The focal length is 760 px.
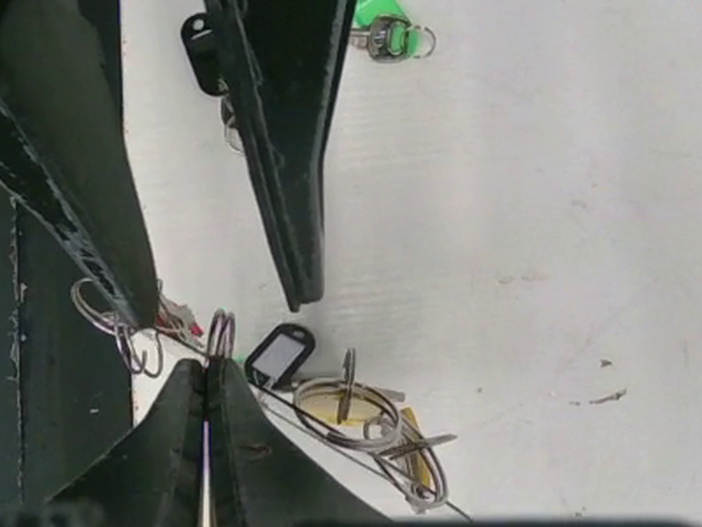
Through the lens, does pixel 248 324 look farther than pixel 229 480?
Yes

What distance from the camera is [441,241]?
389mm

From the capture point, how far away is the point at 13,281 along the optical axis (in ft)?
1.25

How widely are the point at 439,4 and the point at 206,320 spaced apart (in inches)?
7.94

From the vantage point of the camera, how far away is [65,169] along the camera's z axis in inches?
5.14

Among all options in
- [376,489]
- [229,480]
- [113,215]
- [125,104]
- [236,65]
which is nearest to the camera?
[229,480]

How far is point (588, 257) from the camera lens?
0.39 metres

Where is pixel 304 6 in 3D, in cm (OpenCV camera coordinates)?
(-0.7, -3.5, 10.5)

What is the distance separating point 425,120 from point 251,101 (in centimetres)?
28.7

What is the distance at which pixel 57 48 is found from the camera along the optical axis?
135 millimetres

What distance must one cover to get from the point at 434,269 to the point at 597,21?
5.83 inches

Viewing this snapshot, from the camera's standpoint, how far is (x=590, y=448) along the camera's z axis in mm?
379

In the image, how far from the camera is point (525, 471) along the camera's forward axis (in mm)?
377

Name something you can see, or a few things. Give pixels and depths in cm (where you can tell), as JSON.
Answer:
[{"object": "green key", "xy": [378, 11], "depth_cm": 40.2}, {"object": "black key", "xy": [195, 39]}]

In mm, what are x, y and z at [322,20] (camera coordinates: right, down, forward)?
(-4, -34, 107)

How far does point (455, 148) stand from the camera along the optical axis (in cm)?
39.6

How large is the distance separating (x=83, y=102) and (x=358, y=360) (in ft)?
0.83

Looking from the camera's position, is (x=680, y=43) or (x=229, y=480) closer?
(x=229, y=480)
